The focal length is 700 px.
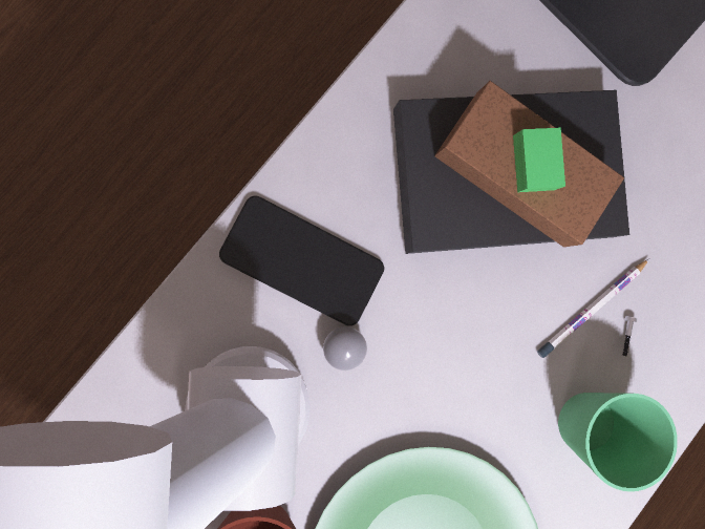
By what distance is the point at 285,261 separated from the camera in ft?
2.109

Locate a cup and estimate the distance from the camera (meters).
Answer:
[620,438], 0.661 meters

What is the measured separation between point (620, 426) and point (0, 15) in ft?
4.765

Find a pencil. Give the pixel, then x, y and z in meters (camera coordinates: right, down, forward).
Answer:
[591,310], at (0.233, 0.045, 0.672)

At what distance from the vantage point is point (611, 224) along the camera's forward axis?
0.649m

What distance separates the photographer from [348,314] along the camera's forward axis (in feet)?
2.124

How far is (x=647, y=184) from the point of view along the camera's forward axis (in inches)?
27.24

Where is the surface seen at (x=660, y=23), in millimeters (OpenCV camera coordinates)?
(309, -241, 688)

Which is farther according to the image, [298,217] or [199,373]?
[298,217]

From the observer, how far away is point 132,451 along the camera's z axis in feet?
0.866

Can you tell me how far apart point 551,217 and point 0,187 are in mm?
1259

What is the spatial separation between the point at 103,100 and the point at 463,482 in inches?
46.95

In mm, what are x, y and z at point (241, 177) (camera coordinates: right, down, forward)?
(-240, -188, 1524)

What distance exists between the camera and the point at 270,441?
0.474 metres

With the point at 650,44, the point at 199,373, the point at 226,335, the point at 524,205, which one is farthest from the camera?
the point at 650,44

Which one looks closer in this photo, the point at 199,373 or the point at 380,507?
the point at 199,373

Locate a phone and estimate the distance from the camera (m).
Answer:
[301, 260], 0.644 m

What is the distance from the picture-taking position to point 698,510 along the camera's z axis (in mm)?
1610

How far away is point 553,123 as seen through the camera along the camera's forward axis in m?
0.646

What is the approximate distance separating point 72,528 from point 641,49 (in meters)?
0.661

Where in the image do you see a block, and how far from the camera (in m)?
(538, 160), 0.574 m
